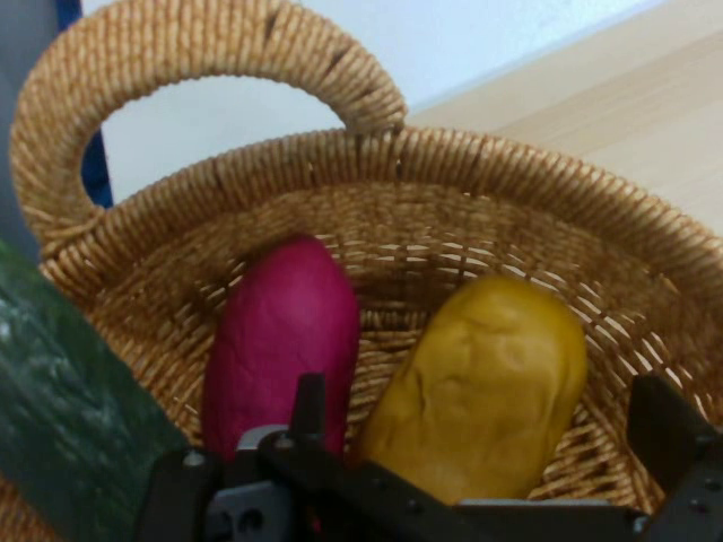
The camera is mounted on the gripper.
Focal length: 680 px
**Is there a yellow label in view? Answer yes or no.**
No.

**Tell me the distance between the yellow potato @ [486, 384] and the spot at [67, 242]. Use mm. No need to be exact. Spell it out.**
One hundred twenty-three millimetres.

**What's the camera's distance to the spot at [576, 204]? Use mm. No need to be exact. Spell it out.**
One hundred eighty-three millimetres.

